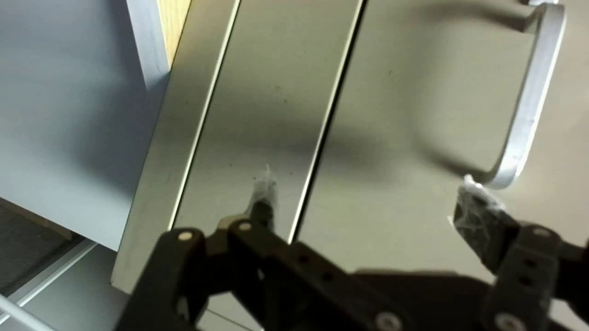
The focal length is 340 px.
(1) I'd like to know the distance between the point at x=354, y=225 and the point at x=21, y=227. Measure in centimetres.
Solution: 114.5
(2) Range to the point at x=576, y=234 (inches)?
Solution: 6.6
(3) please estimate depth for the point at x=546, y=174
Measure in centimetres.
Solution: 17.3
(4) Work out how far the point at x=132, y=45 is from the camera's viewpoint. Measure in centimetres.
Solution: 25.5
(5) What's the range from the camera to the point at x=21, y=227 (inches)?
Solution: 38.4
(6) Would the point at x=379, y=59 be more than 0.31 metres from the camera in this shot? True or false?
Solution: False
